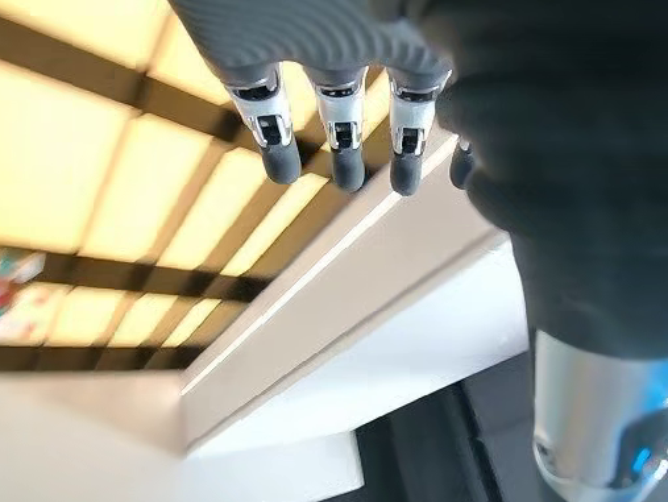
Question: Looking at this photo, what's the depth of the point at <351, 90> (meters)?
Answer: It's roughly 0.14m from the lens.

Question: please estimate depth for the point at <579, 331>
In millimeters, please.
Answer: Roughly 59mm from the viewpoint.

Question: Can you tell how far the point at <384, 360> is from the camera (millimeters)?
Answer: I'd say 925mm.

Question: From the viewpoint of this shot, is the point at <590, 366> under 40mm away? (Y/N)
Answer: N

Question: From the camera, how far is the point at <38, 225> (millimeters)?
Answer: Around 914mm.

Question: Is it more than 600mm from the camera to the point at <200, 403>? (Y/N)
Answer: Y

